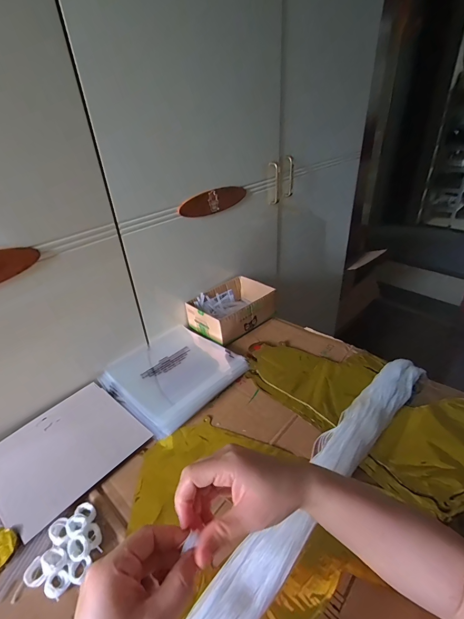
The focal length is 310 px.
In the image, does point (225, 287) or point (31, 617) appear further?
point (225, 287)

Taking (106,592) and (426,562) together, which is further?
(426,562)

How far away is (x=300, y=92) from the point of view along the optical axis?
1146mm

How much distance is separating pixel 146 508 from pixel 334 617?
0.244 meters

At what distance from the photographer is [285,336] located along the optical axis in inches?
27.76

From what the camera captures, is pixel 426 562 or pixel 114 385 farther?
pixel 114 385

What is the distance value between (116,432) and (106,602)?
13.48 inches

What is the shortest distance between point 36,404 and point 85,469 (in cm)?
20.6

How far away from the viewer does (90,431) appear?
0.514 metres

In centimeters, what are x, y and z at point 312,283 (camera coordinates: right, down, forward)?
(35.3, -11.4, 136.6)

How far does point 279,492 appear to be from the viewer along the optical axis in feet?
0.829

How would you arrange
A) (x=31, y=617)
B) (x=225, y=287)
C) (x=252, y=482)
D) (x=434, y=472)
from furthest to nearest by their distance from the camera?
1. (x=225, y=287)
2. (x=434, y=472)
3. (x=31, y=617)
4. (x=252, y=482)

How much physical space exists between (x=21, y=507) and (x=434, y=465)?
1.896 ft

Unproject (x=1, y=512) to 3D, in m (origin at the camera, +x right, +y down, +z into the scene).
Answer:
(-0.309, 0.271, 0.418)

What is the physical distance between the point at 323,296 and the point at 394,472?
1021mm

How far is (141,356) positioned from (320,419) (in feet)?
1.294

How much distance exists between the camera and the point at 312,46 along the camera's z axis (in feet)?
3.170

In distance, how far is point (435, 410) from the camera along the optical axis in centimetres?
52.7

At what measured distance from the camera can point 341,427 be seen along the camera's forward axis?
478 mm

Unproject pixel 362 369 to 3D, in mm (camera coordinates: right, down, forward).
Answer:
(256, 116, 613)

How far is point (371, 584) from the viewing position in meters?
0.345

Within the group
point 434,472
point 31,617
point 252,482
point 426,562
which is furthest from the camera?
point 434,472

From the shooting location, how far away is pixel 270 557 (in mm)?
350
